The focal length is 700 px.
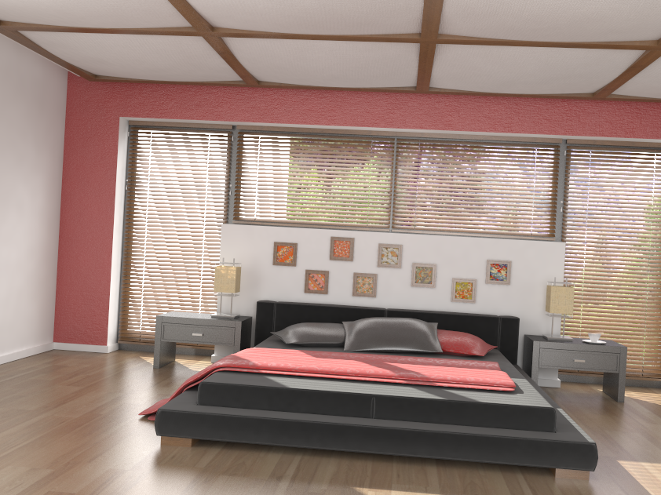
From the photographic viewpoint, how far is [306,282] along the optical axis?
5.93 m

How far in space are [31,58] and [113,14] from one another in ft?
6.43

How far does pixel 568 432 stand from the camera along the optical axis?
3.49 meters

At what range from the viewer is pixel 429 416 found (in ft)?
11.6

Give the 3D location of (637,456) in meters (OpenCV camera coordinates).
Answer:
(1.69, 1.15, 3.81)

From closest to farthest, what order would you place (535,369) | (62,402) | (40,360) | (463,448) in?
(463,448) → (62,402) → (535,369) → (40,360)

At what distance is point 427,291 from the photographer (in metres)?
5.83

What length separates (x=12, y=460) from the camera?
3200 millimetres

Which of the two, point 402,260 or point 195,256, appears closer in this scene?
point 402,260

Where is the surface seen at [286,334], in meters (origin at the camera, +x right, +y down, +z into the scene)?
(-0.32, 0.65, 5.19)

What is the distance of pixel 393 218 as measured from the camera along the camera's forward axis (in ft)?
20.2

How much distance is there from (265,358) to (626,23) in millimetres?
2767

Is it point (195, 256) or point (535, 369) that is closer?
point (535, 369)

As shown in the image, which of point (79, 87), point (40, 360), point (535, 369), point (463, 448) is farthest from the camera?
point (79, 87)

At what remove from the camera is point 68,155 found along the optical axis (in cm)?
626

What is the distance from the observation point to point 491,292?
227 inches

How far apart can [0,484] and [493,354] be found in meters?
3.49

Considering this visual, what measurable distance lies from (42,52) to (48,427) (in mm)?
2846

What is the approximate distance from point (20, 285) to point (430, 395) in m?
3.70

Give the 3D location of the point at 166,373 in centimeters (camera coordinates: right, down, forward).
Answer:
(-128, 98, 545)

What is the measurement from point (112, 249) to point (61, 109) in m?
1.32

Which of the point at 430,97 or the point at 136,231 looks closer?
the point at 430,97

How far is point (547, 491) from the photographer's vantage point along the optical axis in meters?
3.15
